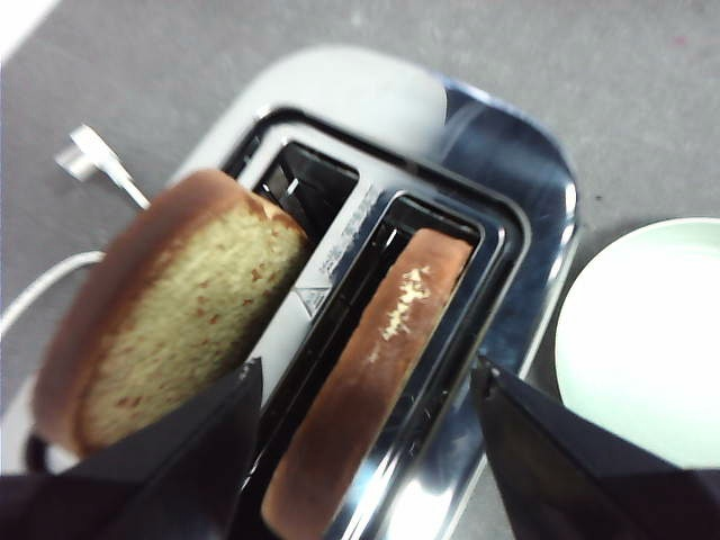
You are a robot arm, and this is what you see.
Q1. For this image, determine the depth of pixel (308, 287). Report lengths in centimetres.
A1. 19 centimetres

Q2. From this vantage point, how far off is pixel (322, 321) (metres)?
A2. 0.19 metres

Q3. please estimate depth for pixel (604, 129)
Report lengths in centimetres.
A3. 40 centimetres

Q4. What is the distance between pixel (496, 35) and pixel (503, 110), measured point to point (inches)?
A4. 11 inches

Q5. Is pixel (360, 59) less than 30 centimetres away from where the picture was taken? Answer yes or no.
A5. Yes

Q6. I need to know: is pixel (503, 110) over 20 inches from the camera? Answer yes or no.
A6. No

